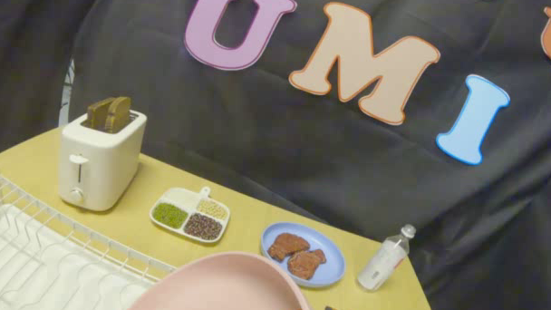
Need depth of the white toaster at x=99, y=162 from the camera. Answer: Looks like 0.474 m.
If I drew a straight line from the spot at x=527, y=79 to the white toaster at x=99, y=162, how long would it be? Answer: 1.154 m or so.
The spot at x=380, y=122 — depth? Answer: I'd estimate 0.797 m.
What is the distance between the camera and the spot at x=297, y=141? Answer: 0.854 m.
